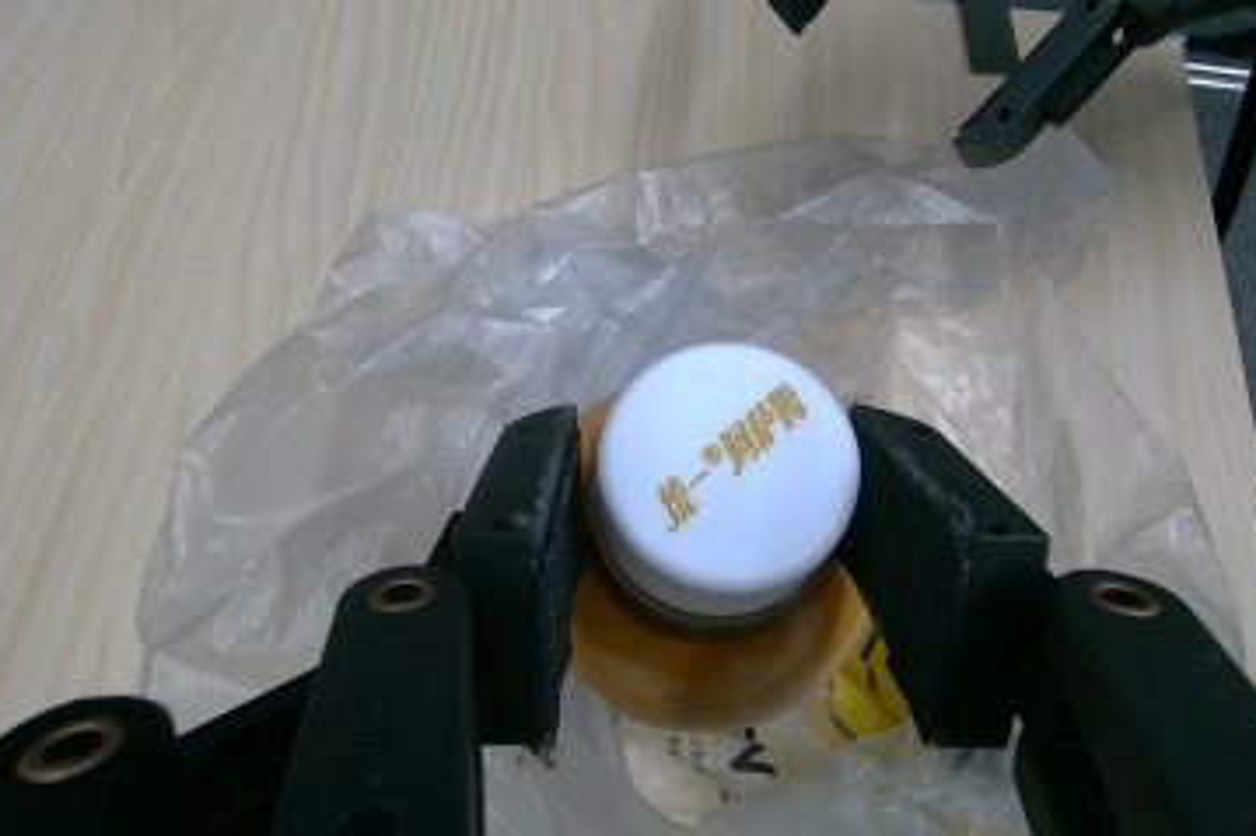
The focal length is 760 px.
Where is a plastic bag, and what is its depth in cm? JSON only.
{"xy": [865, 257], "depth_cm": 25.6}
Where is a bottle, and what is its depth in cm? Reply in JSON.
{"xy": [722, 620], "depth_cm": 9.4}
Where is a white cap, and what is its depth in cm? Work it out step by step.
Pixel: (725, 463)
Opposite edges: (727, 344), (727, 617)
Size in the image = 617 - 344 = 273 px
Physical size ≈ 3.3 cm
Depth = focal length · physical size / size in the image = 760 · 3.3 / 273 = 9.2 cm
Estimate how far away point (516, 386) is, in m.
0.243
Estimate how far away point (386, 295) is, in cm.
25.8
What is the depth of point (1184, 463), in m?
0.259
